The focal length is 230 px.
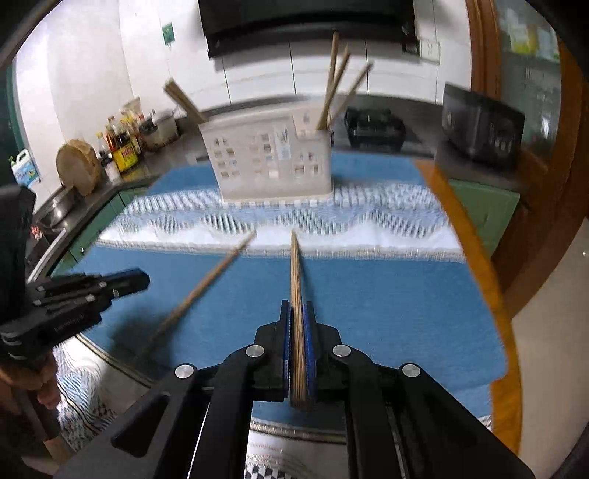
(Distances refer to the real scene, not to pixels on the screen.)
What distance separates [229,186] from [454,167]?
1.880 feet

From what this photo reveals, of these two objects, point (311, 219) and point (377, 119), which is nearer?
point (311, 219)

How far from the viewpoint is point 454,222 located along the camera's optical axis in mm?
289

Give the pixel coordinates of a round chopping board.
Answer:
(79, 168)

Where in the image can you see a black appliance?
(482,127)

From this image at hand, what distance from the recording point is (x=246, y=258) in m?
0.275

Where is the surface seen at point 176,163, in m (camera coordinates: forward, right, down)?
(0.699, -0.423, -0.317)

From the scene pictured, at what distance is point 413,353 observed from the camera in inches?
6.48

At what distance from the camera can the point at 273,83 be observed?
0.830 m

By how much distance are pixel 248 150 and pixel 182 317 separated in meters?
0.239

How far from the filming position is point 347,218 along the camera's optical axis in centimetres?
30.5

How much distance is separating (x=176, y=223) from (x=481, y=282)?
0.469m

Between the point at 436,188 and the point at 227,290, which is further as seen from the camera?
the point at 436,188

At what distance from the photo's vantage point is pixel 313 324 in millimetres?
97

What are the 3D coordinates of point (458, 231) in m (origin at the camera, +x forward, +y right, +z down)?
(0.274, 0.248, -0.029)

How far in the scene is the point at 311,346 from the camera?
8.2cm

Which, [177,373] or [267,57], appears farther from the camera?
[267,57]

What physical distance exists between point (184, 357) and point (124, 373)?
89mm

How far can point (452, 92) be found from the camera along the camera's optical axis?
0.462 metres
